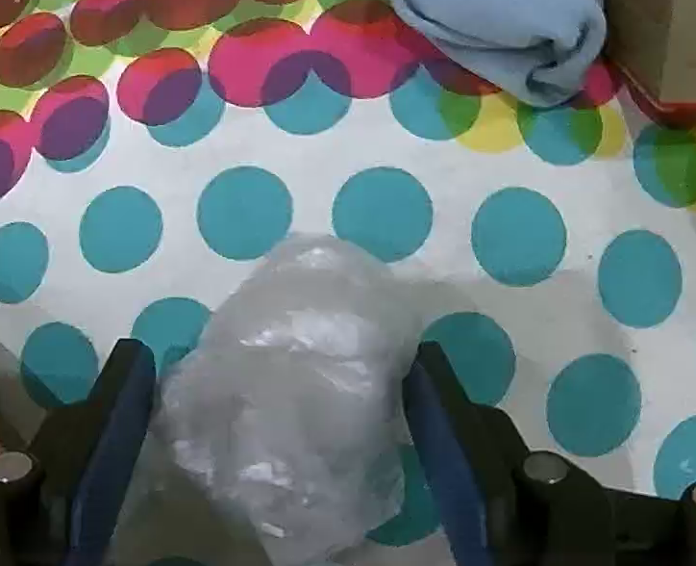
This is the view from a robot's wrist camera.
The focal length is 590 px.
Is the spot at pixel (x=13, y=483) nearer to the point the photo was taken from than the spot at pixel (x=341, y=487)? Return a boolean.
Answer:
true
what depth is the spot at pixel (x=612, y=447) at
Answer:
13.0 centimetres
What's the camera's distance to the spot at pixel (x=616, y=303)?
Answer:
13.6 centimetres
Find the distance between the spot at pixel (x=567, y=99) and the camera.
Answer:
14.3 centimetres
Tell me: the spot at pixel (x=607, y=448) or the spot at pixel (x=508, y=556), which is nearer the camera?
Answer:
the spot at pixel (x=508, y=556)
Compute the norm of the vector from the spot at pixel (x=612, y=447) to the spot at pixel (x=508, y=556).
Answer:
7.2 centimetres
